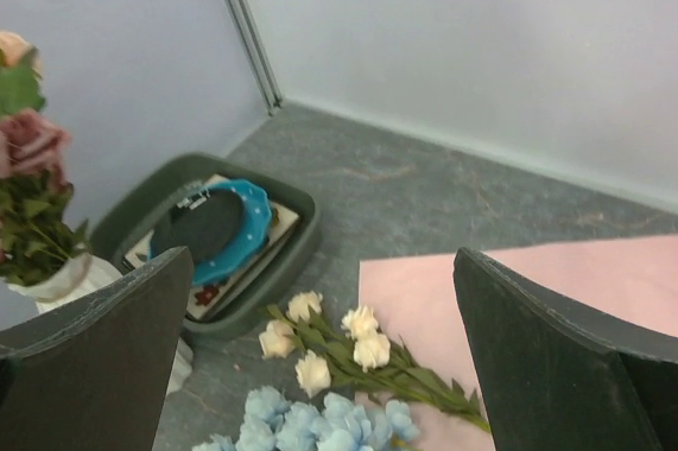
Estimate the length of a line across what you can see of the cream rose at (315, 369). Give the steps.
Physical size ~ 3.8 cm
Endpoints: (298, 381), (327, 363)
Size in the image = sqrt((327 - 298)**2 + (381 - 363)**2) = 34 px
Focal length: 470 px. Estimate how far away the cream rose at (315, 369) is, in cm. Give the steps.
Depth = focal length * physical size / size in the image = 470 * 3.8 / 34 = 52.5 cm
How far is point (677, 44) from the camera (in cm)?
48.3
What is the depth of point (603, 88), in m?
0.562
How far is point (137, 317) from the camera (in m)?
0.107
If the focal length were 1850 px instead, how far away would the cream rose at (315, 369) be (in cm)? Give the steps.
Depth = focal length * physical size / size in the image = 1850 * 3.8 / 34 = 206.8 cm
